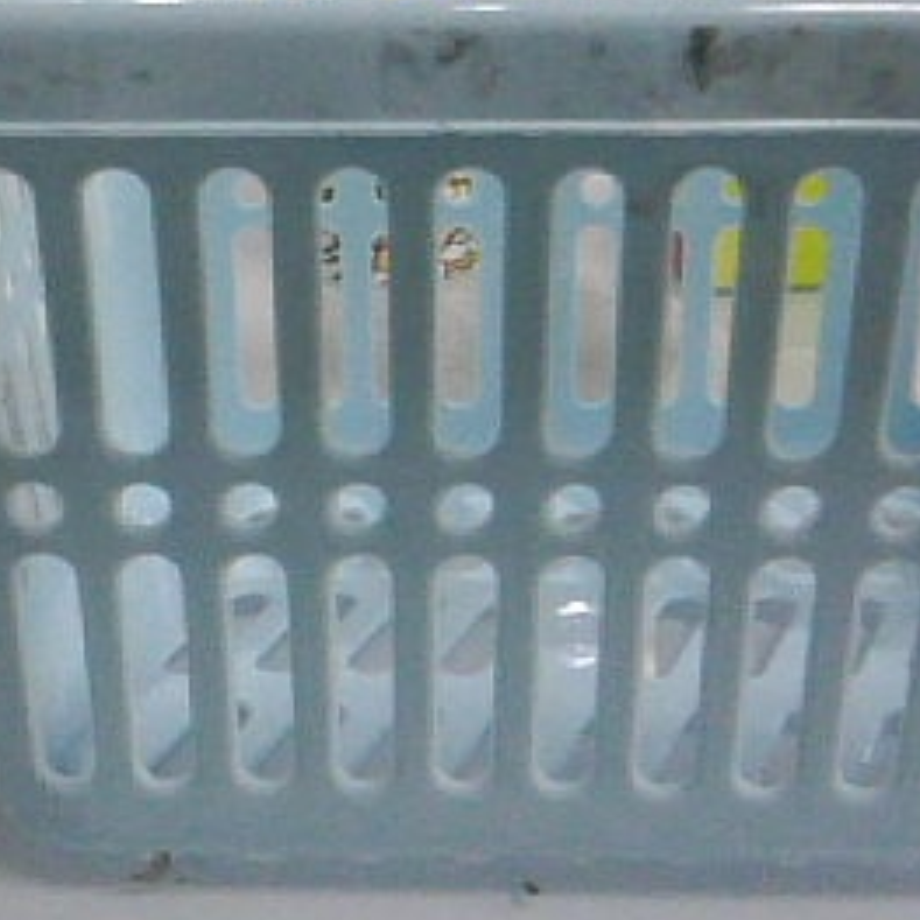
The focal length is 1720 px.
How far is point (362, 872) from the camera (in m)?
0.352
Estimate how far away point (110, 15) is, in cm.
24.6
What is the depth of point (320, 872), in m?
0.352
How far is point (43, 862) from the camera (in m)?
0.355
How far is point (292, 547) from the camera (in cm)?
30.7
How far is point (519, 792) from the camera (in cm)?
33.1
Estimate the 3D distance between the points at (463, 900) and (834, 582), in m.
0.101
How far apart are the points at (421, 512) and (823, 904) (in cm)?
12.0
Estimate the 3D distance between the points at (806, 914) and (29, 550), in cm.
16.8
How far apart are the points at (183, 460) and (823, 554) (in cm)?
11.4
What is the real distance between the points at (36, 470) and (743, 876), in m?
0.166
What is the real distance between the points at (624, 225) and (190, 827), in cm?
14.8
